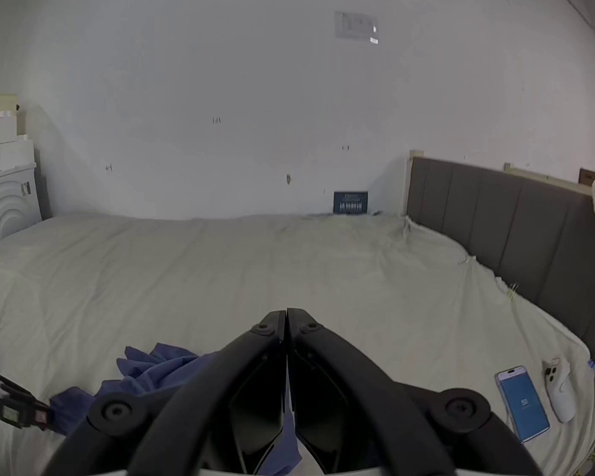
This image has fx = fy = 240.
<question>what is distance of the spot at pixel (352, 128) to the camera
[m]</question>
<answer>1.041 m</answer>
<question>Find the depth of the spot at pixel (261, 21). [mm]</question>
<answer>806 mm</answer>
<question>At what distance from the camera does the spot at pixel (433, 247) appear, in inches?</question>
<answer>28.4 in</answer>
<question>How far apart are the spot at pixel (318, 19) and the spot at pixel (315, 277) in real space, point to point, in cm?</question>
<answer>114.5 cm</answer>
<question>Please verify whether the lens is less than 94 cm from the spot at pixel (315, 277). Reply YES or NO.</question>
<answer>YES</answer>
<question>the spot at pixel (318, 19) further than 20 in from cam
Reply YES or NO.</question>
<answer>YES</answer>
